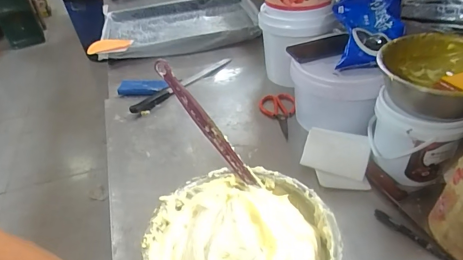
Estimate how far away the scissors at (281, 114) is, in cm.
90.3
